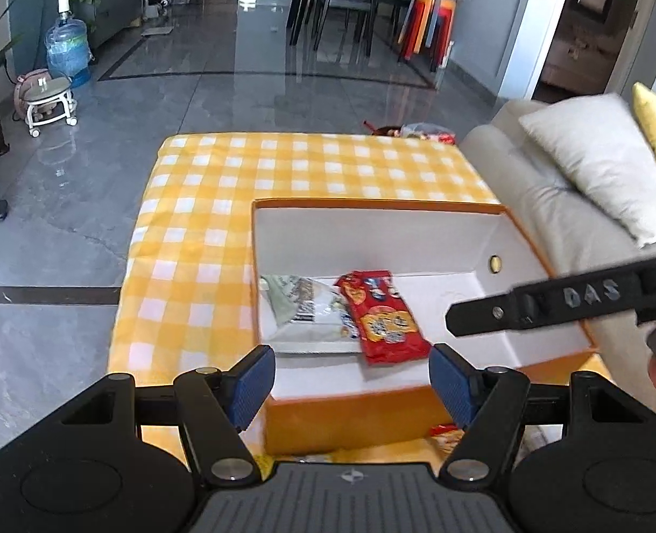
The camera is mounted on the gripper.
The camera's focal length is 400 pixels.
beige sofa pixel:
(538, 198)
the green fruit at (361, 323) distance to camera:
not found
pixel (200, 104)–pixel (535, 211) distance:
155.9 cm
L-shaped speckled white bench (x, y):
no L-shaped speckled white bench in this image
